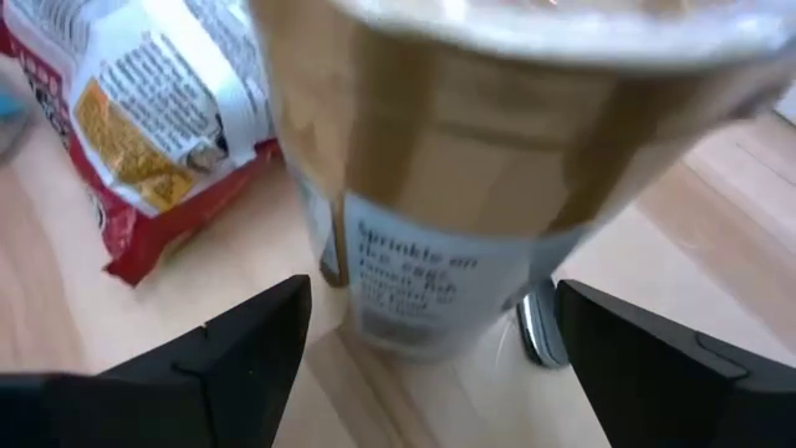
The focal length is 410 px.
For the white label at <435, 279>, what's the left/right correction for the gripper? Use a full sentence. Centering the tool tip on the white label at <435, 279> calls for a sideways translation of 4 mm left.
Which way, up or down in the wrist camera picture, should the jaws move so they point straight at the white label at <435, 279>? Use a full sentence. The gripper, to aim squarely at the white label at <435, 279>, must move in the image up.
